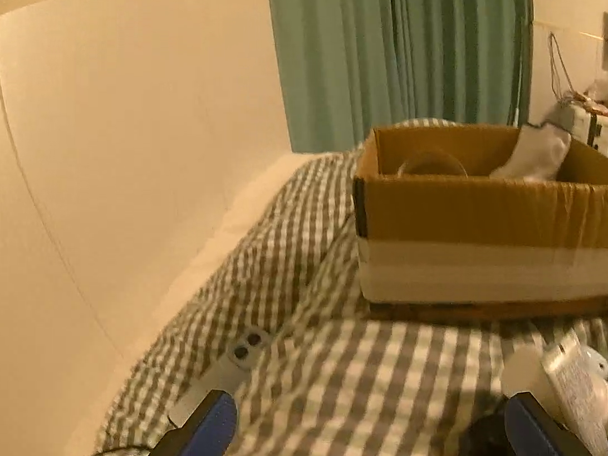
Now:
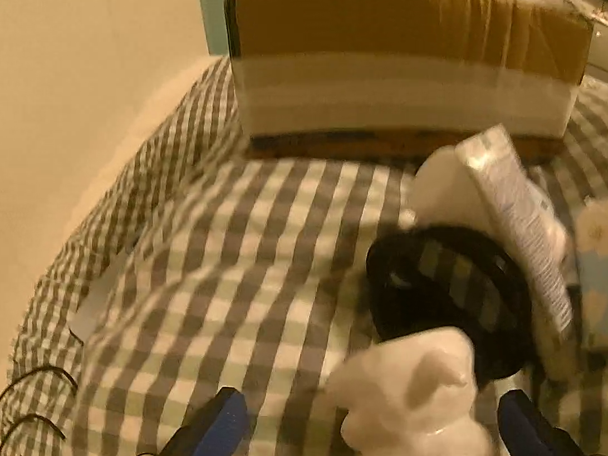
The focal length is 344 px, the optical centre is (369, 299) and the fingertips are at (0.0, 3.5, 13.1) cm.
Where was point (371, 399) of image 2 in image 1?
out of view
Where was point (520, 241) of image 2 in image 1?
[580, 421]
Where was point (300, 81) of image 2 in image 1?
[417, 264]
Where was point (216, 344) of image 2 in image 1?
out of view
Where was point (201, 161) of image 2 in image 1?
[306, 291]
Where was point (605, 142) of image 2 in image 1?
out of view
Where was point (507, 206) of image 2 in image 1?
[572, 398]
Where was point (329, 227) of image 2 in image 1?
[438, 393]
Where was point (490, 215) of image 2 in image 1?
[559, 404]
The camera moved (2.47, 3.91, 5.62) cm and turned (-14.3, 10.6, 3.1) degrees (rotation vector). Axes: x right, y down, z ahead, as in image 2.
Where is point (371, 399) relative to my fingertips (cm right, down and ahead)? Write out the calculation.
Match in image 1: out of view, so can't triangulate
Estimated depth ~ 9.2 cm
Right of the camera = (x - centre x) * depth / focal length = (371 - 369) * 9.2 / 344 = 0.1 cm
Down from the camera = (y - centre y) * depth / focal length = (399 - 299) * 9.2 / 344 = 2.7 cm
From the fingertips = (right, down, depth) - fingertips = (0.1, 2.7, 9.2) - (0.0, 3.5, 13.1) = (0.1, -0.8, -3.9) cm
Between the fingers? maybe
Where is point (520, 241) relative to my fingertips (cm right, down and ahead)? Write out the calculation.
Match in image 1: (580, 421)
Lens distortion: too large to triangulate
Estimated depth ~ 11.8 cm
Right of the camera ~ 5.7 cm
Down from the camera ~ -2.2 cm
From the fingertips = (right, down, depth) - fingertips = (5.7, -2.2, 11.8) - (0.0, 3.5, 13.1) = (5.7, -5.7, -1.3) cm
Between the fingers? no
